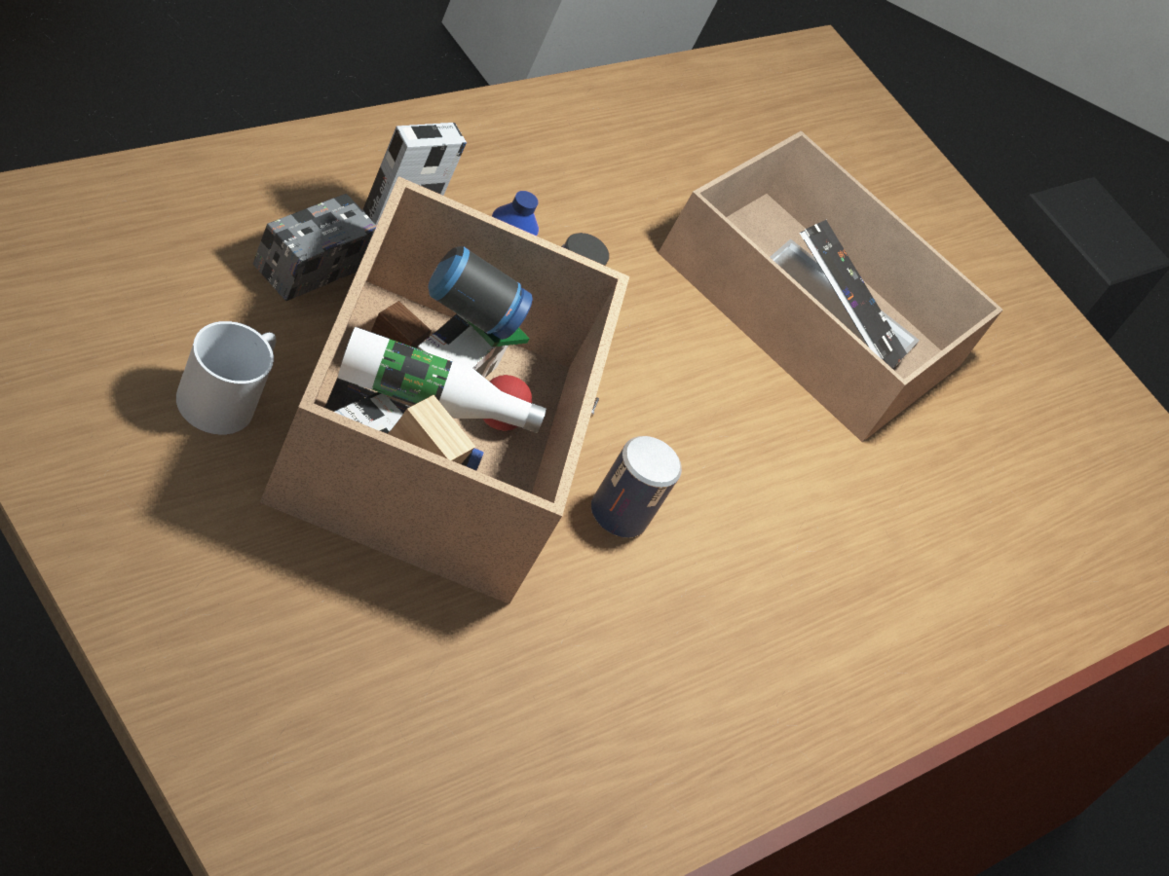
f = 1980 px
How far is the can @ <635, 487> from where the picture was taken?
2.27 m
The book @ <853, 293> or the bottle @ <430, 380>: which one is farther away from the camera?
the book
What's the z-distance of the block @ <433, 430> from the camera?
2.13 m
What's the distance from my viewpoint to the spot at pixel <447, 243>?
2.38 m
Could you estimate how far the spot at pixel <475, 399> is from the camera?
2.20 m
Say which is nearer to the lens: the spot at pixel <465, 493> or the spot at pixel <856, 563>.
the spot at pixel <465, 493>
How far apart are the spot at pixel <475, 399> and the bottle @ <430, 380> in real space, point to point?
0.06 m
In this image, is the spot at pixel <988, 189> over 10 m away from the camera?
no
